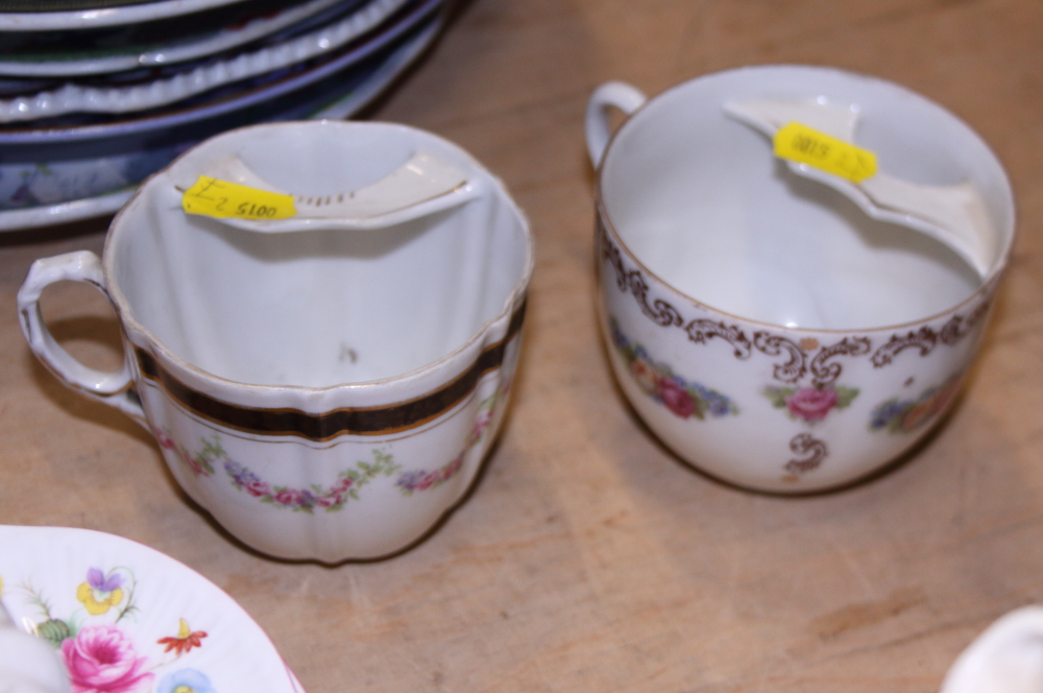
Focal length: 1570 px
1. distance the cup handle with scroll shape at pixel (55, 353) and the yellow sticker with writing at pixel (235, 200)
In centimeters, please.
Roughly 5.1 centimetres
2. Distance of pixel (496, 108) relative to pixel (223, 323)? In centimeters, please.
Roughly 12.4 centimetres
3. More than 70 centimetres between the camera and the yellow sticker with writing at pixel (235, 200)? Yes or no?
No
4. Estimate the true distance between pixel (39, 189) and pixel (262, 58). In centimeters, please.
Roughly 6.1 centimetres
5. Would you say pixel (496, 108) is behind the cup handle with scroll shape at pixel (55, 353), depth-wise, from the camera's view? Yes or no?
Yes
6. How much distance separates the camera from pixel (39, 189)? In centimeters, please.
Roughly 37.1 centimetres
7. Is pixel (223, 323) out past 94 centimetres from the camera? Yes or no?
No
